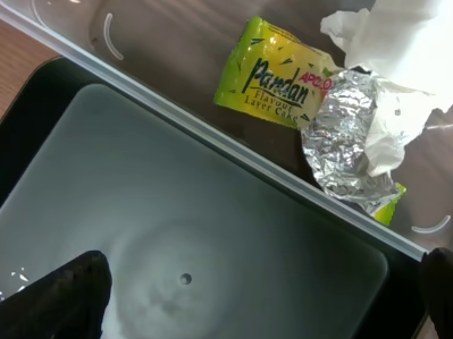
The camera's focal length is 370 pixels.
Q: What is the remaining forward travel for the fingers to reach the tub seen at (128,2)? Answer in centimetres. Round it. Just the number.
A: 18
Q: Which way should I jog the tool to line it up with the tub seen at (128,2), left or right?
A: left
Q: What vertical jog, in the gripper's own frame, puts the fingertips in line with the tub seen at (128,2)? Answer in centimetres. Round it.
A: up by 5
